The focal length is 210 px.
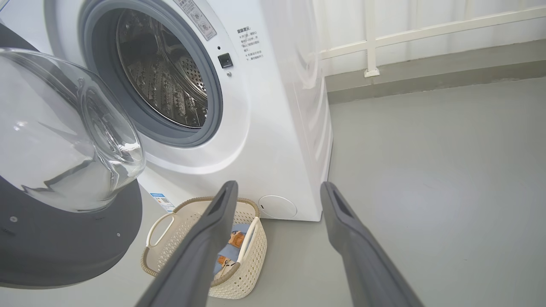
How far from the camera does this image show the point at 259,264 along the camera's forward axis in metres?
0.535

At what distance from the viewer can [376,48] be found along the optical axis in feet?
3.800

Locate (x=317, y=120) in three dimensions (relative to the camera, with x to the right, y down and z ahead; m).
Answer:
(0.124, -0.139, 0.587)

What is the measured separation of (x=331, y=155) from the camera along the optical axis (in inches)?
32.58

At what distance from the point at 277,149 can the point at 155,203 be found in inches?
29.96

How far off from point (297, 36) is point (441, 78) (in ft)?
2.851

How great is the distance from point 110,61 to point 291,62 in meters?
0.445

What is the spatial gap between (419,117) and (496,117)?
0.796ft

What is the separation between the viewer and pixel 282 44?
1.156 ft

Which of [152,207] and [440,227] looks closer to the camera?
[440,227]

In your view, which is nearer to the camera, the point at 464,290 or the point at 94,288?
the point at 464,290

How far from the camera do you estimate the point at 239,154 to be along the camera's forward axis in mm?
492

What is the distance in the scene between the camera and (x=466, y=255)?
1.431 ft

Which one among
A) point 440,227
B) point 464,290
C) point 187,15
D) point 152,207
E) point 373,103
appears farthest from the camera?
point 373,103

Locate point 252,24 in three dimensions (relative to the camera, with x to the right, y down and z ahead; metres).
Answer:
(-0.030, -0.217, 0.307)

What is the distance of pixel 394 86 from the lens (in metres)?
1.010

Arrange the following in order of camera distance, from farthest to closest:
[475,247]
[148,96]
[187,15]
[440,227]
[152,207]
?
[152,207] > [148,96] > [440,227] > [475,247] > [187,15]

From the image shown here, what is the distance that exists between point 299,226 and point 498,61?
1.126m

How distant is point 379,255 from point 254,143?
40.7cm

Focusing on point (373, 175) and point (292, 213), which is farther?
point (373, 175)

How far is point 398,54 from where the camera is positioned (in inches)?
45.22

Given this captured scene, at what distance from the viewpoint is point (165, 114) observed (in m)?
0.625

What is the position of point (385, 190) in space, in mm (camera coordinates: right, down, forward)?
(341, 61, 630)
